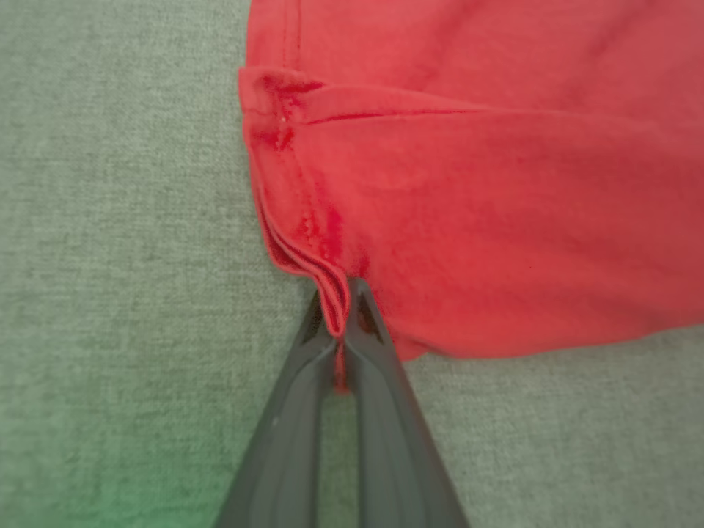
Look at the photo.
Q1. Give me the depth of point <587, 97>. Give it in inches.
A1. 5.3 inches

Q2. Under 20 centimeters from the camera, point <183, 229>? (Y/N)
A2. Y

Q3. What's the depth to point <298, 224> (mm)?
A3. 97 millimeters

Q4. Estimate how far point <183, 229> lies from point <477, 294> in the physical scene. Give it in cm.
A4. 8.3 centimeters

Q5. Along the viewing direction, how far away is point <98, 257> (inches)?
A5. 3.5 inches

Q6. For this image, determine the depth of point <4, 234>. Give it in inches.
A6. 3.3 inches

